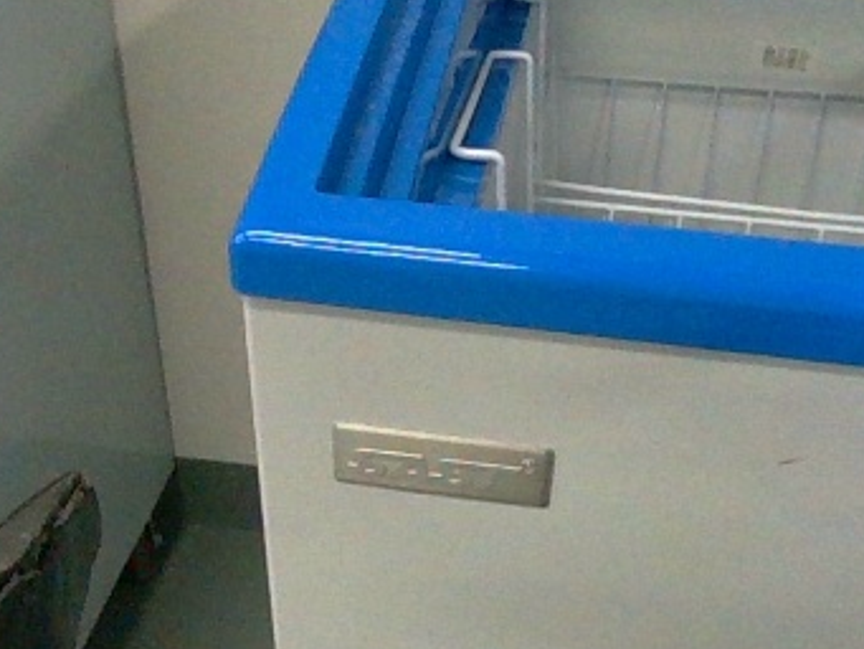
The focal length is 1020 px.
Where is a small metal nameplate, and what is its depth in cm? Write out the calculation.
Location: (439, 467)
Edge pixels: (335, 451), (551, 480)
Apparent size = √((551 - 335)² + (480 - 451)²) = 218 px
Physical size ≈ 7.2 cm
Distance from the camera = focal length · physical size / apparent size = 1020 · 7.2 / 218 = 33.7 cm
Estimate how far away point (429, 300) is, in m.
0.30
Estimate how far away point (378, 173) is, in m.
0.35
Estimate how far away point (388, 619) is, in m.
0.38
